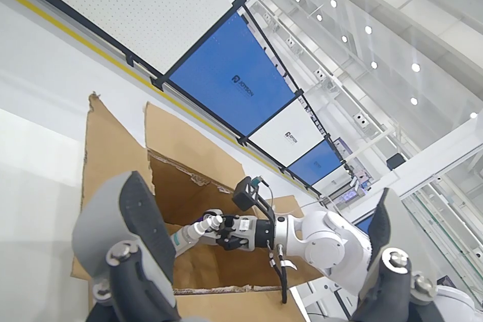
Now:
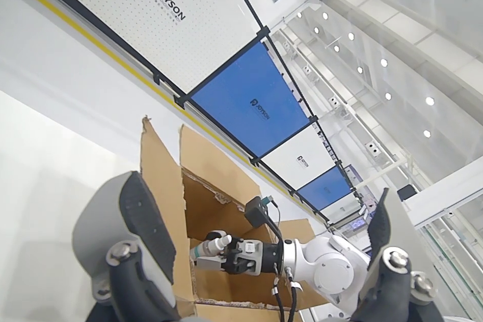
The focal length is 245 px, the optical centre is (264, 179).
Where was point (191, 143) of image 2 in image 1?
[157, 123]
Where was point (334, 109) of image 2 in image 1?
[320, 82]
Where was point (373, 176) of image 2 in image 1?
[362, 147]
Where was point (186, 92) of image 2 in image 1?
[163, 73]
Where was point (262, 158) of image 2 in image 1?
[249, 137]
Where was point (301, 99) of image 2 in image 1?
[285, 74]
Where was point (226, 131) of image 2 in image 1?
[210, 111]
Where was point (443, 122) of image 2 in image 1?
[429, 88]
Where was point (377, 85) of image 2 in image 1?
[362, 54]
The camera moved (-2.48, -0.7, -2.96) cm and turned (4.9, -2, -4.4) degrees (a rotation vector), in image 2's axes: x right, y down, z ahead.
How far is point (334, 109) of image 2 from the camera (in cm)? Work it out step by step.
Same point in image 1: (320, 82)
Lens distortion: small
With the camera's turn undone = (320, 82) rotated by (-4.9, 2, 4.4) degrees = (334, 109)
Parallax in x = 334 − 334 = 0 px, too small to triangulate
Estimated depth ≈ 705.0 cm
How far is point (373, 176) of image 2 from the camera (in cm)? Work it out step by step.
Same point in image 1: (362, 147)
Lens distortion: small
With the camera's turn undone = (362, 147) rotated by (-4.9, 2, 4.4) degrees = (373, 176)
Parallax in x = 373 − 373 = 0 px, too small to triangulate
Estimated depth ≈ 676.3 cm
